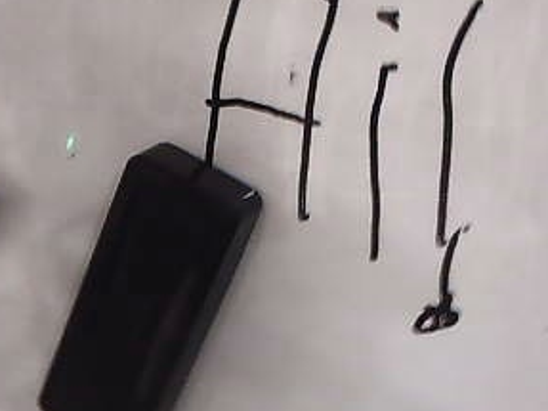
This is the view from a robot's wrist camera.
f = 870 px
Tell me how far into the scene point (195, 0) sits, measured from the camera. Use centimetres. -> 32.0 cm
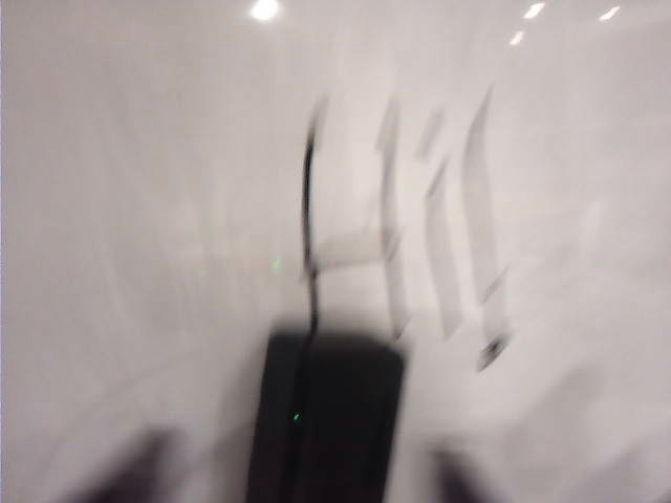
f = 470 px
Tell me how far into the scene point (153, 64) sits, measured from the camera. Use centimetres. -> 14.1 cm
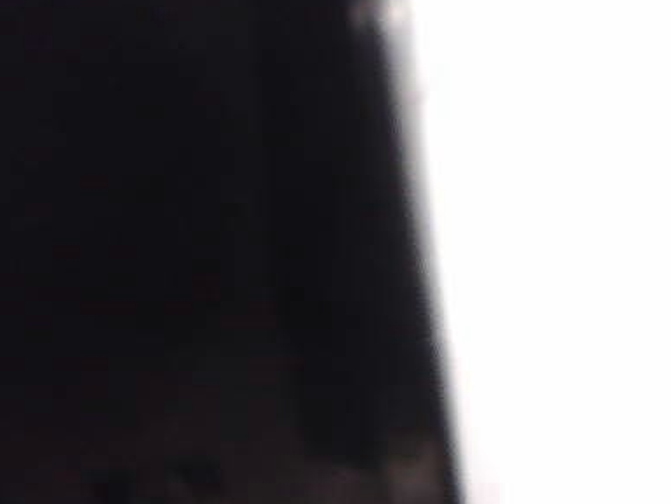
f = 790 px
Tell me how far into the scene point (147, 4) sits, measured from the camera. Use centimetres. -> 6.6 cm
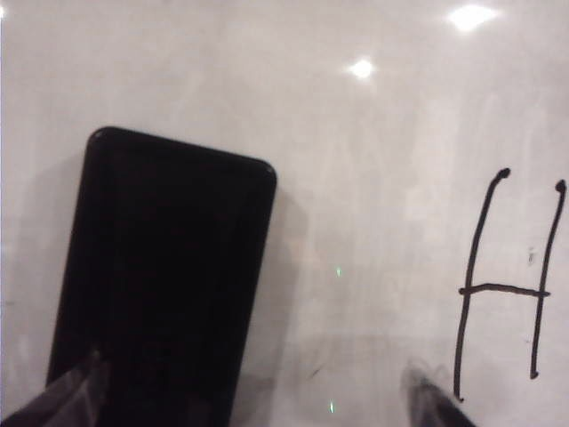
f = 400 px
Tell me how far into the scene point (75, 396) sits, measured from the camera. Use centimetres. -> 8.1 cm
